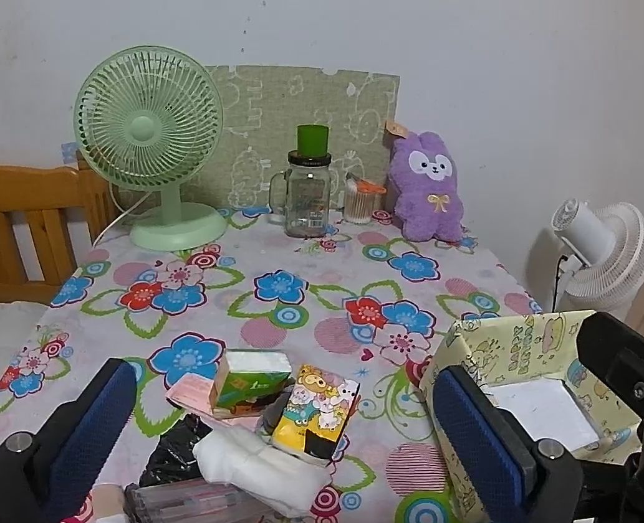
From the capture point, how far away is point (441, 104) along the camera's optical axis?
716mm

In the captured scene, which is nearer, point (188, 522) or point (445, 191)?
point (188, 522)

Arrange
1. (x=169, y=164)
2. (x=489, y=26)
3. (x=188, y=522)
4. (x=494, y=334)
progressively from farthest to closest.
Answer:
1. (x=489, y=26)
2. (x=169, y=164)
3. (x=494, y=334)
4. (x=188, y=522)

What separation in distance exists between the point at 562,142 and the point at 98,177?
105.2 centimetres

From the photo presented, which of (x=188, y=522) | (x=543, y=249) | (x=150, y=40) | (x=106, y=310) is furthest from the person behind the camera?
(x=543, y=249)

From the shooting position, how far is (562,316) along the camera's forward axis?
0.332 metres

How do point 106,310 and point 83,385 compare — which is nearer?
point 83,385

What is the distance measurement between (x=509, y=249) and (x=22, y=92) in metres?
1.195

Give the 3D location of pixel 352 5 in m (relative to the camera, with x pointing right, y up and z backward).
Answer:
(0.069, 0.474, -0.599)

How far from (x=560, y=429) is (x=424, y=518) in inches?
7.02

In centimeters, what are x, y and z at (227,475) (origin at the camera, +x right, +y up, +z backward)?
(-5.9, -14.2, -22.1)

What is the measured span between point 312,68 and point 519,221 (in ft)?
2.028

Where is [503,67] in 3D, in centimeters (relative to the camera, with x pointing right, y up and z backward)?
(40.3, 41.3, -68.8)

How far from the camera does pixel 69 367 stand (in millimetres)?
340

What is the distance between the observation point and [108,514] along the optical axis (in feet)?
0.654

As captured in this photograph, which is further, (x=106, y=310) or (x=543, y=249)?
(x=543, y=249)

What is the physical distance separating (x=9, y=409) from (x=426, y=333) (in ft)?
1.582

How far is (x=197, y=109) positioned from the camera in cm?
46.4

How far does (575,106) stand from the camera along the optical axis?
745 mm

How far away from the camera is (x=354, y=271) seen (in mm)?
573

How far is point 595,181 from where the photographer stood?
85.2cm

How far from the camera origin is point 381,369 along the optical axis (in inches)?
15.64

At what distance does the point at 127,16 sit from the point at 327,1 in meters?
0.376
